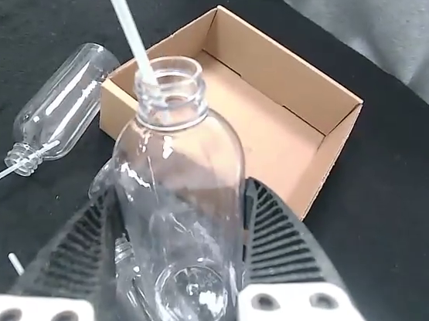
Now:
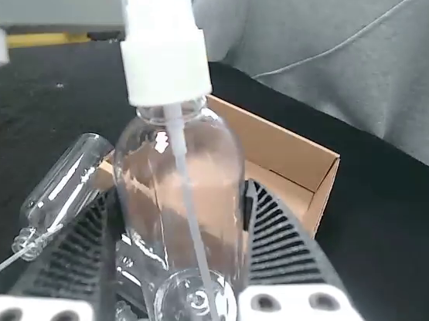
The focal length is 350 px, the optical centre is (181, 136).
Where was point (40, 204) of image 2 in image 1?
[36, 119]
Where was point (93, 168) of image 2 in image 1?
[95, 82]
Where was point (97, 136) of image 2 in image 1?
[101, 49]
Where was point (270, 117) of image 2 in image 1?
[292, 46]
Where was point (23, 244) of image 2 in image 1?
[17, 160]
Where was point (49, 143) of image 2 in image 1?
[47, 47]
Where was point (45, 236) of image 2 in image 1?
[40, 152]
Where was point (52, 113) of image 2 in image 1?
[52, 12]
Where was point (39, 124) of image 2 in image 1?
[37, 24]
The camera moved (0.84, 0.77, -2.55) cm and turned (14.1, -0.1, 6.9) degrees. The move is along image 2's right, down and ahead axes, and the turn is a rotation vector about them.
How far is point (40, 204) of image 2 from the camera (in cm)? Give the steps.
In image 1: (36, 119)
Lens distortion: small
Without the rotation = (36, 119) rotated by (-14.1, 0.1, -6.9) degrees = (37, 224)
Disparity in y = 224 − 204 = 20 px
Pixels from centre = 224 − 136 = 88 px
Depth = (focal length × move down − pixels from centre × move ahead) ÷ disparity = (350 × 0.77 − 88 × (-2.55)) ÷ 20 = (269.5 − (-224.4)) ÷ 20 = 493.9 ÷ 20 = 24.7 cm
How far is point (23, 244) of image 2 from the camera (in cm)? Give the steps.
In image 1: (17, 160)
Lens distortion: small
Without the rotation = (17, 160) rotated by (-14.1, 0.1, -6.9) degrees = (18, 271)
Disparity in y = 271 − 244 = 27 px
Pixels from centre = 271 − 136 = 135 px
Depth = (focal length × move down − pixels from centre × move ahead) ÷ disparity = (350 × 0.77 − 135 × (-2.55)) ÷ 27 = (269.5 − (-344.25)) ÷ 27 = 613.75 ÷ 27 = 22.7 cm
